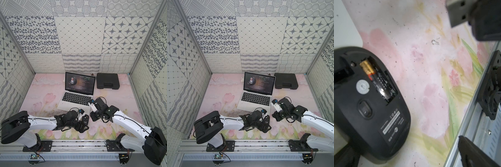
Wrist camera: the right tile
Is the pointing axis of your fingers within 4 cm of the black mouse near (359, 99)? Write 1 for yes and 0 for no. 0
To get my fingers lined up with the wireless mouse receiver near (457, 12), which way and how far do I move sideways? right 0.02 m
